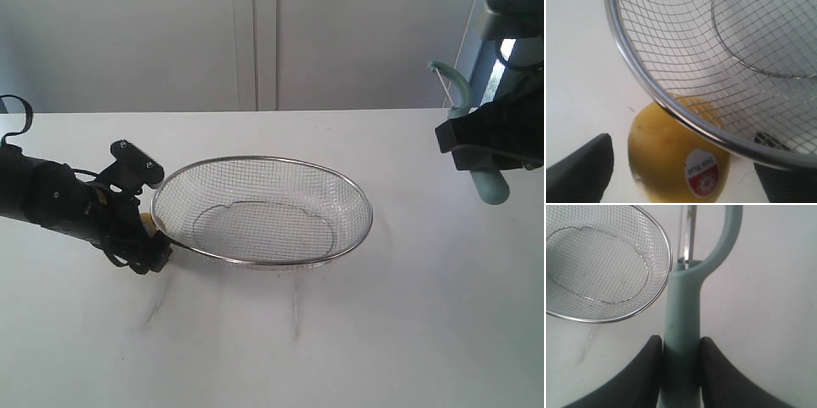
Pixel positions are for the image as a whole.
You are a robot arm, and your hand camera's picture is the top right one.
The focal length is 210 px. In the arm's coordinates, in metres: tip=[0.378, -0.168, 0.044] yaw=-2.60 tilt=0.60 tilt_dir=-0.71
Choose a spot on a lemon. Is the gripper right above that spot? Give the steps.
Lemon: pixel (669, 165)
Spot straight below the gripper: (683, 147)
Gap right in the picture ≈ -0.001 m
Gap up in the picture ≈ -0.005 m
Picture right, in the arm's axes = (cos(yaw), sin(yaw)) = (cos(-2.60), sin(-2.60)) = (-0.857, -0.516)
Picture up, in the arm's axes = (-sin(yaw), cos(yaw)) = (0.516, -0.857)
Move = gap right × picture right + gap up × picture up = -0.001 × (-0.857, -0.516) + (-0.005) × (0.516, -0.857) = (-0.002, 0.005) m
Goal = tip + move = (0.378, -0.168) + (-0.002, 0.005) = (0.376, -0.163) m
Length of the move = √((-0.002)² + 0.005²) = 0.005 m
Lined up (within 0.02 m)? 0.005 < 0.02, so yes
